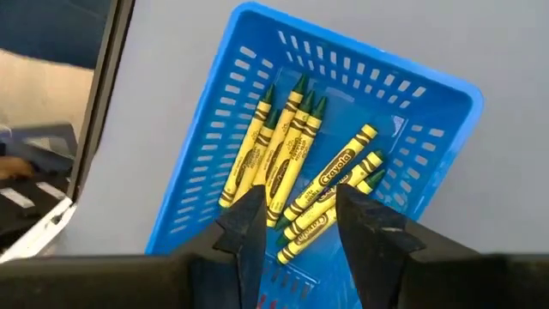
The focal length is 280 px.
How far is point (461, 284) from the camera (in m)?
0.045
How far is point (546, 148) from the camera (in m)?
0.145
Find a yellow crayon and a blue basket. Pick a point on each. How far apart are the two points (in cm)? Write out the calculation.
Yellow crayon: pixel (263, 106), depth: about 17.8 cm
Blue basket: pixel (386, 93), depth: about 14.4 cm
Difference across the image: about 6.5 cm
Depth difference = 17.8 - 14.4 = 3.4 cm
Total distance = sqrt(difference across the image^2 + depth difference^2) = sqrt(6.5^2 + 3.4^2) = 7.3 cm
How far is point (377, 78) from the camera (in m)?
0.133
